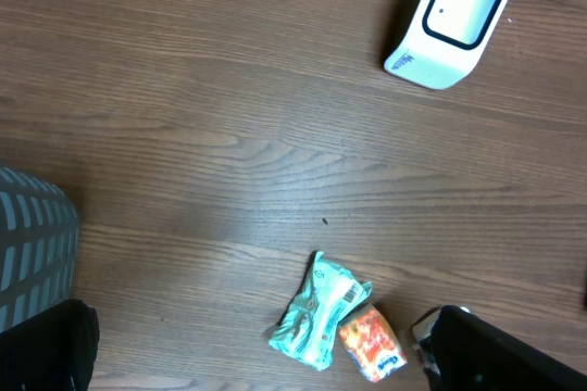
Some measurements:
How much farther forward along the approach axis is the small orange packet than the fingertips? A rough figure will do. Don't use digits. nine inches
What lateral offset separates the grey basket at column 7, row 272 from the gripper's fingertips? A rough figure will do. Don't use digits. six inches to the left
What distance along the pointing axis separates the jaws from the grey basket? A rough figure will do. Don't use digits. four inches
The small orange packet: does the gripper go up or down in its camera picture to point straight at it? down
